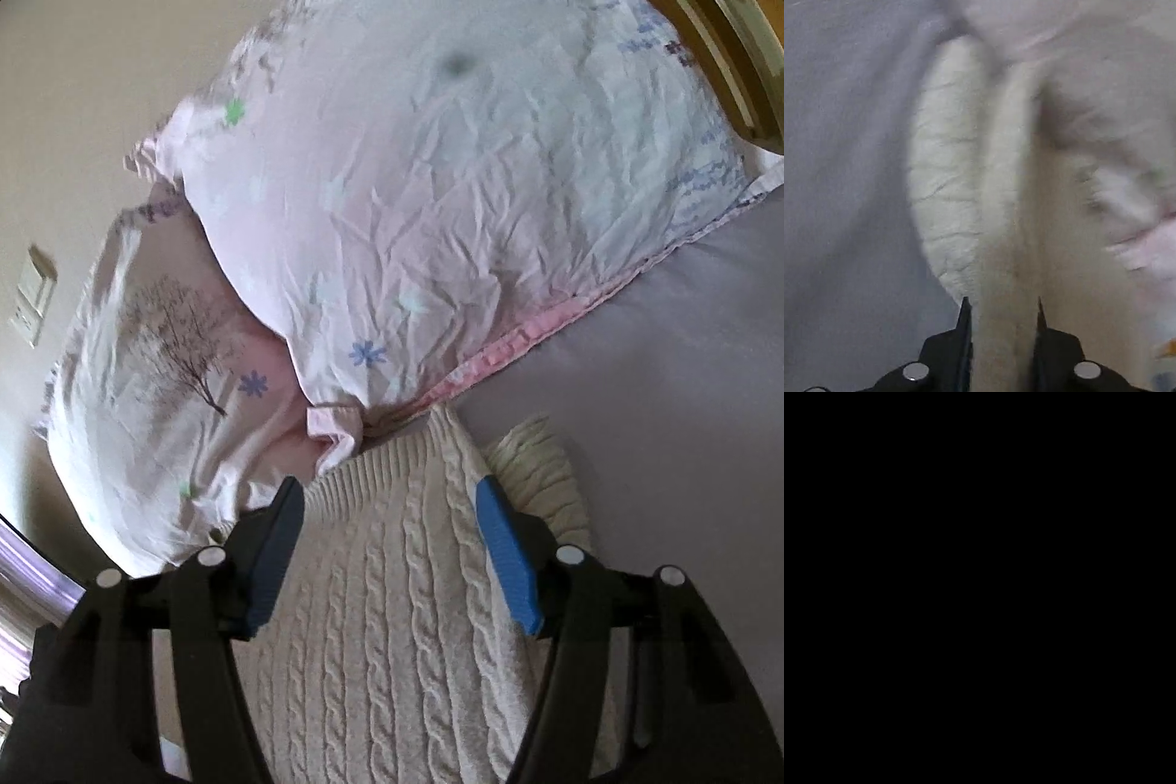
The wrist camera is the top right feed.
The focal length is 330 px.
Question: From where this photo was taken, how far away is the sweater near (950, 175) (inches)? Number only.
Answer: 4.6

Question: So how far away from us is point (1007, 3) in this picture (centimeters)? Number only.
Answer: 15.8

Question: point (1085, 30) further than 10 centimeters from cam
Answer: Yes

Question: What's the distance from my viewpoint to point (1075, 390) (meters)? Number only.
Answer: 0.069

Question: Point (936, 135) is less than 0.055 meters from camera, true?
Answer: No

